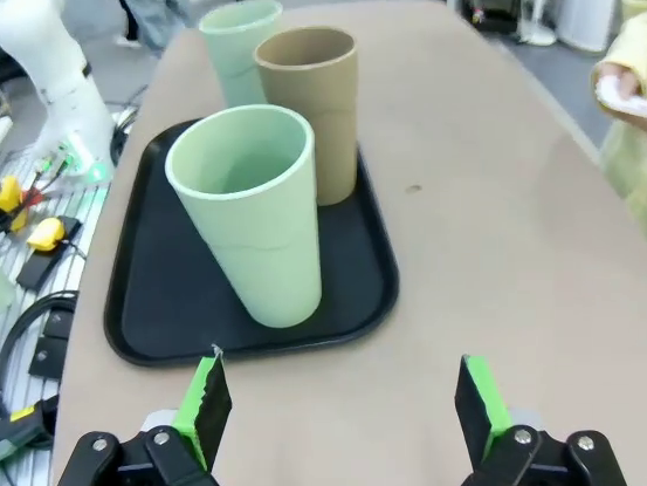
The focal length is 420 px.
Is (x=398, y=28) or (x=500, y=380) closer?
(x=500, y=380)

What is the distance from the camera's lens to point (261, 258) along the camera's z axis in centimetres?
25.7

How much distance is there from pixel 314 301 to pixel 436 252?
0.124 meters

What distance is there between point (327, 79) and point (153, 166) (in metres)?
0.288

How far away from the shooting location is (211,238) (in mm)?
246

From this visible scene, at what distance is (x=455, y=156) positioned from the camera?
18.04 inches

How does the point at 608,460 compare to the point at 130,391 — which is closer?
the point at 608,460

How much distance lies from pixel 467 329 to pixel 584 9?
2.965m

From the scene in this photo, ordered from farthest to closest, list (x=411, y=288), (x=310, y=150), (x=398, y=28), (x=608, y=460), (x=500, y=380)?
(x=398, y=28) > (x=411, y=288) > (x=500, y=380) > (x=310, y=150) > (x=608, y=460)

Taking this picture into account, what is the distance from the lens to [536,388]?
284 mm

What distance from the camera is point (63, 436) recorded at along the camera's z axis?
28.6 cm

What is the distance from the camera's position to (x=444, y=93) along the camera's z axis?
546mm

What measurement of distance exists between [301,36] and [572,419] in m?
0.389

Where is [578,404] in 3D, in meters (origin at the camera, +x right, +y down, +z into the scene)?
(0.197, 0.124, 0.269)

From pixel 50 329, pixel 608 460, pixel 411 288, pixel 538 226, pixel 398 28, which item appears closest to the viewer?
pixel 608 460

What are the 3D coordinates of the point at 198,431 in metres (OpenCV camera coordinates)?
(-0.037, 0.055, 0.112)

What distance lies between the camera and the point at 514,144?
1.527 ft

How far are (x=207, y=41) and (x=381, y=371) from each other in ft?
1.136

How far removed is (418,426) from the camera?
10.98 inches

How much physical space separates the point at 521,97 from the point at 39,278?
31.02 inches

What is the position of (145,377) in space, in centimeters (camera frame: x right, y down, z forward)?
(-14.8, 11.1, 31.9)

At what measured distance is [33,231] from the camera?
66.3cm

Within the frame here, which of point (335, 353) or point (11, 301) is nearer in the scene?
point (335, 353)
